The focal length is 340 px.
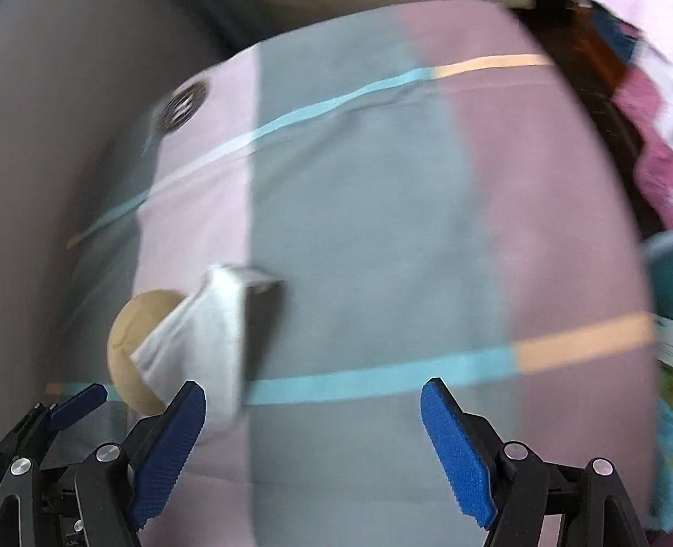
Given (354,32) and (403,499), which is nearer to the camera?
(403,499)

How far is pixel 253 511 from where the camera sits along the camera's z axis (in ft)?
0.551

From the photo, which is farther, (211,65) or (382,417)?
(211,65)

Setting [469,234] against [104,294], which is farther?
[104,294]

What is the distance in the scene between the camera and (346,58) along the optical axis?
0.260 meters

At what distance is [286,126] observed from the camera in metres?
0.256

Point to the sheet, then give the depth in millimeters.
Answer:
[363, 220], 204 millimeters

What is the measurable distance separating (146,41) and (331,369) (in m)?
0.899

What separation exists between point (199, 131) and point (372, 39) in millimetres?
196

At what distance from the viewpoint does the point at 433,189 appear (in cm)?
19.3

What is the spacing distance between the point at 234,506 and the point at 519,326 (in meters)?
0.204

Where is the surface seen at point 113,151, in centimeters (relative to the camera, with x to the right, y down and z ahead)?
(-32.4, -19.0, 39.2)

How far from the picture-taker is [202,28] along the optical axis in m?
0.793

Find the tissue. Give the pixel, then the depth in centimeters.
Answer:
[199, 339], 20.1 centimeters

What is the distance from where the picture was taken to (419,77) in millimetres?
223

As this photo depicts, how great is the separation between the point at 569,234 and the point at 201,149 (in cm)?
31.2

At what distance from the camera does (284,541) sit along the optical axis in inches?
6.10

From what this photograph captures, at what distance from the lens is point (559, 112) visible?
6.92 inches

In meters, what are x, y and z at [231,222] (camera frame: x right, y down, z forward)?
(-0.079, -0.040, 0.245)
